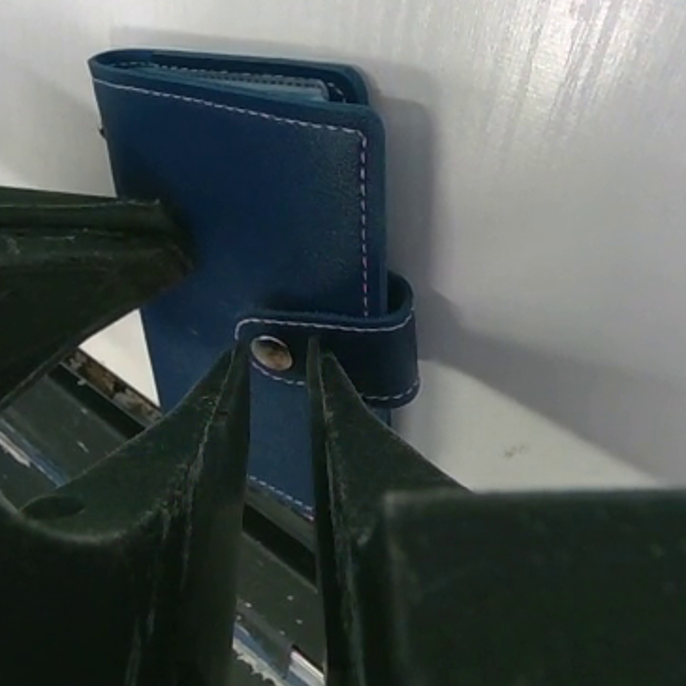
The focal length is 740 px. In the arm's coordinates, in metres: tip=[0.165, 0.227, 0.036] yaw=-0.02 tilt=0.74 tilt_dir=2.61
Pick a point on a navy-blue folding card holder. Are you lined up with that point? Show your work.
Navy-blue folding card holder: pixel (262, 149)
Spot straight below the gripper: (296, 348)
Error right in the image ≈ -0.009 m
Error up in the image ≈ 0.041 m
Image right, in the arm's axes = (cos(yaw), sin(yaw)) = (cos(-0.02), sin(-0.02)) = (1.000, -0.020)
Image up, in the arm's axes = (-sin(yaw), cos(yaw)) = (0.020, 1.000)
Move = error right × image right + error up × image up = -0.009 × (1.000, -0.020) + 0.041 × (0.020, 1.000) = (-0.008, 0.041) m
New position = tip + move = (0.165, 0.227) + (-0.008, 0.041) = (0.157, 0.268) m
Length of the move = √((-0.008)² + 0.041²) = 0.042 m
Lined up (within 0.02 m)? 0.042 ≥ 0.02, so no
